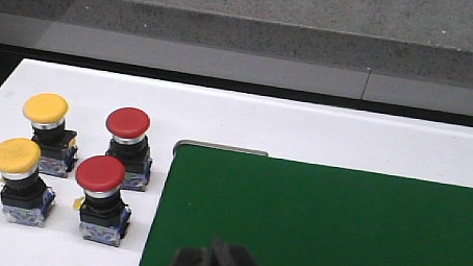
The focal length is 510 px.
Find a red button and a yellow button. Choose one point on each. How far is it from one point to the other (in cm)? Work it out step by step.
Red button: at (127, 122), depth ≈ 44.6 cm
Yellow button: at (16, 154), depth ≈ 40.7 cm
Gap across the image ≈ 8.7 cm
Depth gap = 44.6 - 40.7 = 3.9 cm
Distance = √(gap across the image² + depth gap²) = √(8.7² + 3.9²) = 9.5 cm
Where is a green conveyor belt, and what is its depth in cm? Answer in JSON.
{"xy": [421, 263], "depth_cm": 36.4}
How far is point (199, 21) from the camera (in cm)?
56.3
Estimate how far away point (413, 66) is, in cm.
55.2
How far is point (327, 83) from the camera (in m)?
0.595
